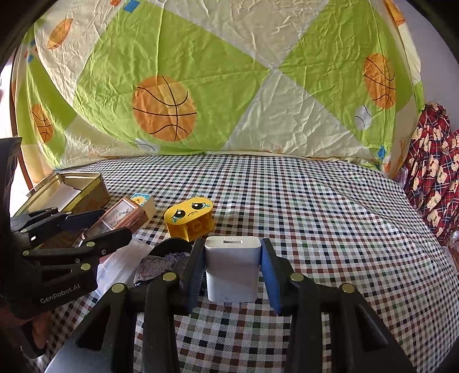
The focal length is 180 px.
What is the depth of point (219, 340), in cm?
10.9
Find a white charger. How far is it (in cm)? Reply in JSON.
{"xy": [233, 259], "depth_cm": 10.8}
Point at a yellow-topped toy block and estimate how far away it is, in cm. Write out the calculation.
Position in the image: (188, 219)
Edge pixels: (167, 229), (211, 212)
Size in the image = sqrt((211 - 167)^2 + (229 - 212)^2) = 47 px
True size: about 5.4 cm
Depth = focal length * true size / size in the image = 180 * 5.4 / 47 = 20.7 cm
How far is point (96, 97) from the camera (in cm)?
29.2
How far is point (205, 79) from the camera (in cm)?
29.8
